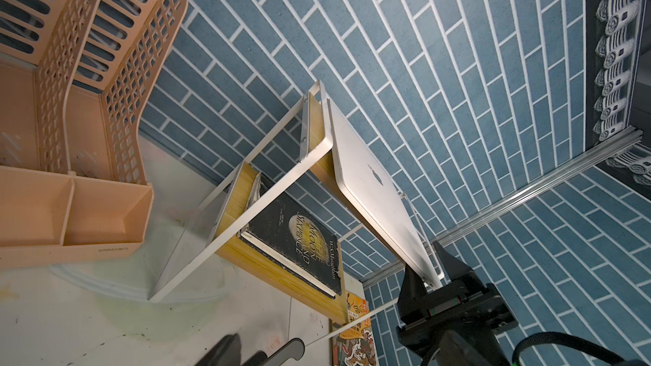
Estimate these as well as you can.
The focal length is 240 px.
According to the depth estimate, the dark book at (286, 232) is 0.414 m from the camera.
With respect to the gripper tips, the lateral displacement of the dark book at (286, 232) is 0.091 m left.
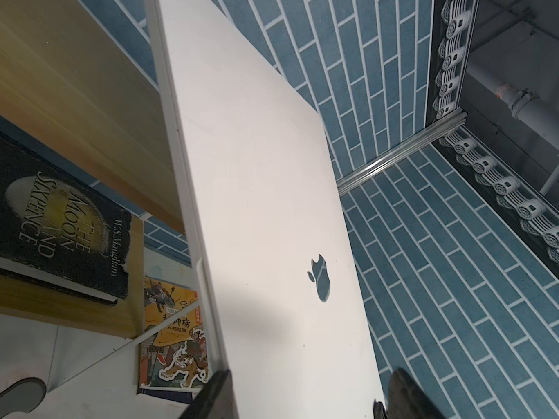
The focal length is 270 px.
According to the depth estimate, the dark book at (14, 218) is 0.274 m from the camera.
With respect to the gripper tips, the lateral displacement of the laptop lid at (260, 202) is 0.027 m left.
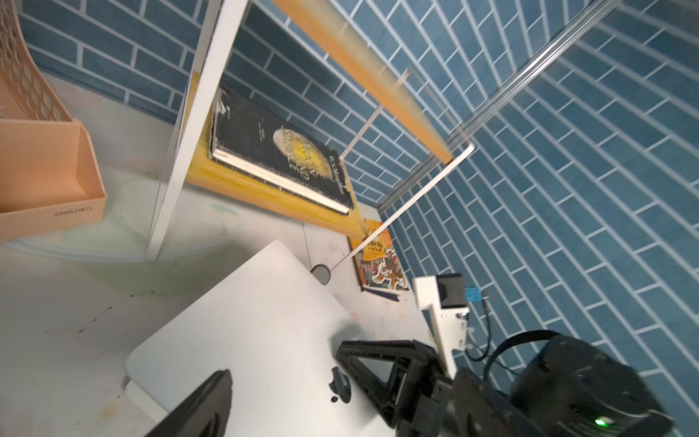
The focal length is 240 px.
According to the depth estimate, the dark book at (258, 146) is 0.314 m from the camera.
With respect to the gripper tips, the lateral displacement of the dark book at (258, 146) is 0.107 m left.
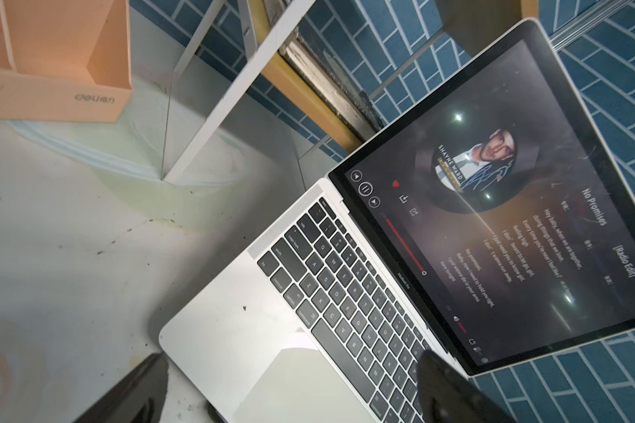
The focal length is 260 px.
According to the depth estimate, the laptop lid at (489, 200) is 0.255 m from the camera.
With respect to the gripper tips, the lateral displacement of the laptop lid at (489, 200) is 0.197 m right.
